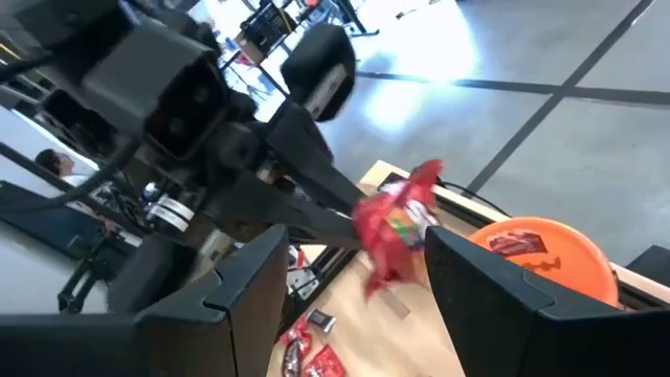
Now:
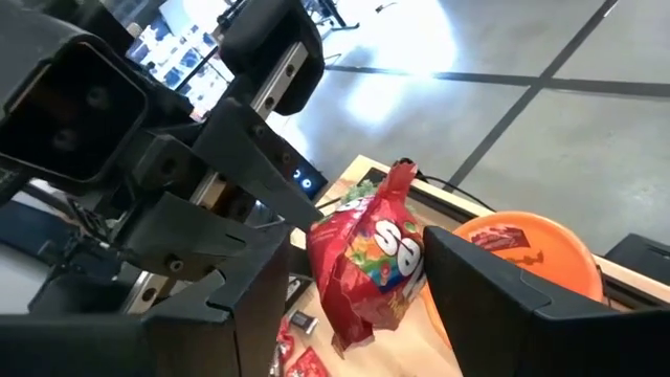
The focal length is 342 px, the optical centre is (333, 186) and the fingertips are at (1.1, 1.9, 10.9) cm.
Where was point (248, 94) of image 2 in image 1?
[300, 103]
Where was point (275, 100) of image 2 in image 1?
[320, 108]
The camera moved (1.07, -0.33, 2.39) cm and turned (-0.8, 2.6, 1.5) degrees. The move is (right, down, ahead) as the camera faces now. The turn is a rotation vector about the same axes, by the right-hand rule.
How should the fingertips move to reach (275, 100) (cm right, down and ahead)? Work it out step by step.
Same point in image 1: (320, 108)
Lens distortion: small
Corrected for the turn = (320, 108) rotated by (0.8, -2.6, -1.5) degrees = (302, 103)
Shift in x = 302 - 275 = 27 px
Pixels from centre = 302 - 333 = -31 px
Depth = (focal length * move right - pixels from centre * move ahead) / shift = (342 * 1.07 - (-31) * 2.39) / 27 = (365.94 - (-74.09)) / 27 = 440.03 / 27 = 16.3 cm
Right of the camera = (x - centre x) * depth / focal length = (275 - 333) * 16.3 / 342 = -2.8 cm
Down from the camera = (y - centre y) * depth / focal length = (100 - 186) * 16.3 / 342 = -4.1 cm
Offset = (right, down, depth) - fingertips = (-2.8, -4.1, 16.3) - (1.1, 1.9, 10.9) = (-3.9, -6.0, 5.4) cm
Between the fingers? no
